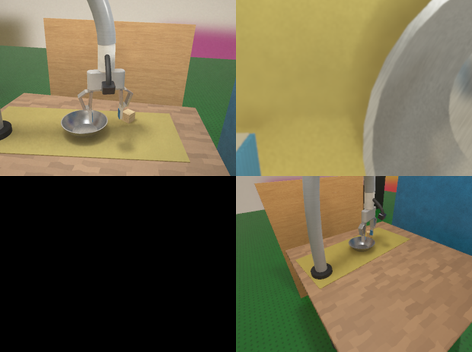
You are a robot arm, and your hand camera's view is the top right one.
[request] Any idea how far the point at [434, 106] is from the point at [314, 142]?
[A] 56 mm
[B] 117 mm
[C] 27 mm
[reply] [A]
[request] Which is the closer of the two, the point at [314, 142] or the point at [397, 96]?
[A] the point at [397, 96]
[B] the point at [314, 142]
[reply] [A]
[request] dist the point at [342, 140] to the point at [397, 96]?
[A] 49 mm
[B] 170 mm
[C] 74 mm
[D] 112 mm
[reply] [A]
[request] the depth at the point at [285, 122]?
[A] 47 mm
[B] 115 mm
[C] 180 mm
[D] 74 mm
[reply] [C]
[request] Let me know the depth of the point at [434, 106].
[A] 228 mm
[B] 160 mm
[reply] [B]
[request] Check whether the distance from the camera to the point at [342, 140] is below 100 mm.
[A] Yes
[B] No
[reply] [B]
